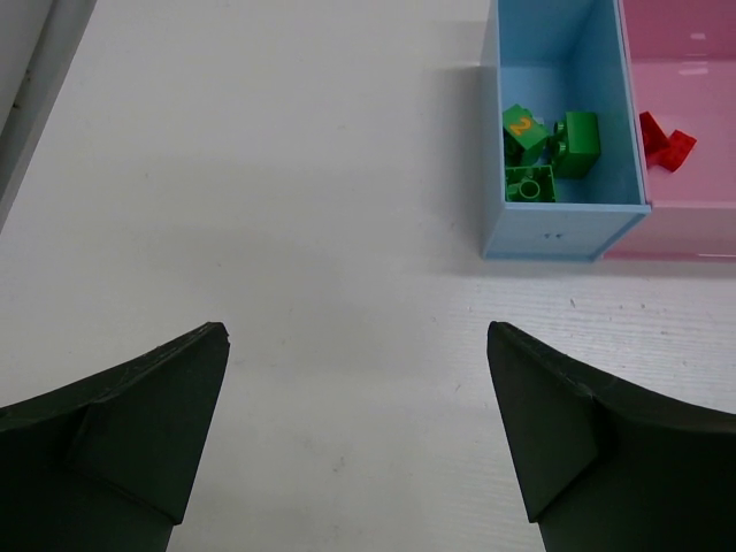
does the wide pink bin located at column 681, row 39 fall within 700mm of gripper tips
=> yes
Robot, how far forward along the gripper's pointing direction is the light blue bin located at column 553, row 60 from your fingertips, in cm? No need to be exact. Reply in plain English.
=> The light blue bin located at column 553, row 60 lies ahead of the gripper tips, along the gripper axis, by 26cm.
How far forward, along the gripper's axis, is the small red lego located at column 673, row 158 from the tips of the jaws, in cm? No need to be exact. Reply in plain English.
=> Ignoring sideways offset, the small red lego located at column 673, row 158 is ahead of the fingertips along the approach axis by 17cm.
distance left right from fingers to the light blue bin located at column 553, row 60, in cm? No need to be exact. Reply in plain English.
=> The sideways correction needed to align the end effector with the light blue bin located at column 553, row 60 is 15cm to the right.
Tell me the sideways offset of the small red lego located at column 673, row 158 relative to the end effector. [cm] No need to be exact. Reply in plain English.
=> With respect to the gripper tips, the lateral displacement of the small red lego located at column 673, row 158 is 21cm to the right.
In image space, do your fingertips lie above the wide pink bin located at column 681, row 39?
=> No.
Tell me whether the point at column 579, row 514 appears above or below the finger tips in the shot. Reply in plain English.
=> In the shot, the point at column 579, row 514 is below the finger tips.
